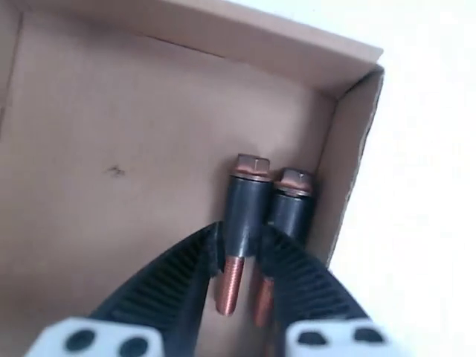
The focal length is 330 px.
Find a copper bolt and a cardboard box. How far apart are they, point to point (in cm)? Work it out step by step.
Copper bolt: at (227, 297), depth ≈ 15.4 cm
Cardboard box: at (132, 100), depth ≈ 15.3 cm
Difference in the image plane ≈ 10.0 cm
Depth difference = 15.4 - 15.3 = 0.1 cm
Total distance = sqrt(difference in the image plane^2 + depth difference^2) = sqrt(10.0^2 + 0.1^2) = 10.0 cm
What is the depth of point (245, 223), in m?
0.144
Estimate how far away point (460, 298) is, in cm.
16.1
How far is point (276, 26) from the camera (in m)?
0.109
